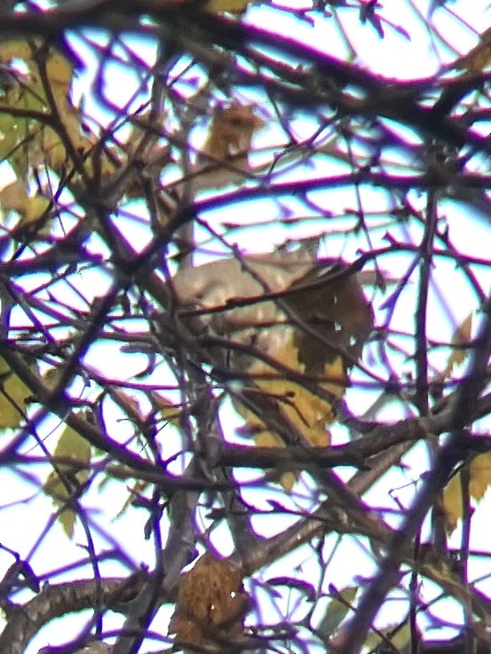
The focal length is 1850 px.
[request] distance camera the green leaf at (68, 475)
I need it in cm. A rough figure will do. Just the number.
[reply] 91
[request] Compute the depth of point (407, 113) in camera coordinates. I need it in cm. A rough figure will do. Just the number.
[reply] 56
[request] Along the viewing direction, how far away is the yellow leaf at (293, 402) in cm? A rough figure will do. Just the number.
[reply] 89
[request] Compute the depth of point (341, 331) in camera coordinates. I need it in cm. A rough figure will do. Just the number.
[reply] 86
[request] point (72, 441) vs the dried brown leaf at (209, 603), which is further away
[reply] point (72, 441)
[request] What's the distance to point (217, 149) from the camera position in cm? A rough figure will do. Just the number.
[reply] 89
